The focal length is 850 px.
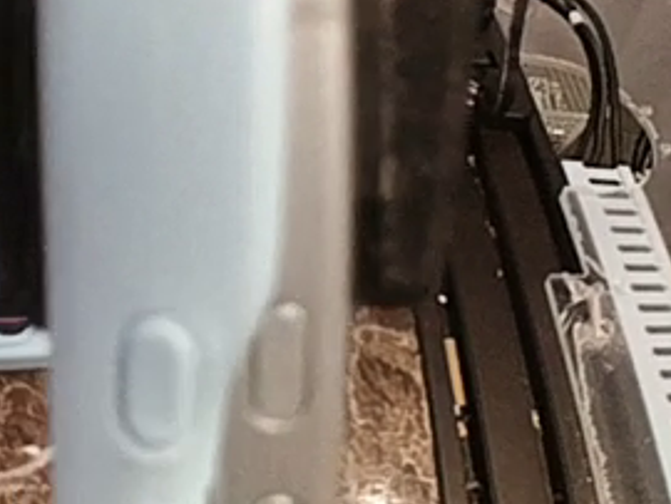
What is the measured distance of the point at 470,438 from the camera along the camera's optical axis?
303 mm

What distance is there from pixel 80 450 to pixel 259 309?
1.3 centimetres

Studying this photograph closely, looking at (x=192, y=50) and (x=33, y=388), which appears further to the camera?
(x=33, y=388)

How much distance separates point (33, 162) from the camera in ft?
0.143

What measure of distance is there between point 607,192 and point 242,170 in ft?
1.251

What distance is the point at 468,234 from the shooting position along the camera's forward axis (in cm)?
36.2

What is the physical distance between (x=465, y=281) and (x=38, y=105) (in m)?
0.310

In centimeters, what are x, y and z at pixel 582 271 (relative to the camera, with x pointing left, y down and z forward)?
(-10.6, 1.0, 35.7)

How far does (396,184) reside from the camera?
46 millimetres

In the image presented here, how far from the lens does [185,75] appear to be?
0.124 ft

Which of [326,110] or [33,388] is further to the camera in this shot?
[33,388]

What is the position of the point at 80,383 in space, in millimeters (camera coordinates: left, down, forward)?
(13, 7, 42)

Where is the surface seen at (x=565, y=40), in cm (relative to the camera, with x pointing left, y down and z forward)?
(-13.5, -11.6, 47.0)

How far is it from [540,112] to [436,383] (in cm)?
17.9

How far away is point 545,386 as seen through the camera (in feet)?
1.040

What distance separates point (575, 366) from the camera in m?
0.323

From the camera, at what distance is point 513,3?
0.469 metres

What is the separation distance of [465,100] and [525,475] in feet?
0.876

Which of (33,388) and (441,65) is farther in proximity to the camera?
(33,388)

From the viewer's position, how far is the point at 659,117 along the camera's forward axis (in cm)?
44.4
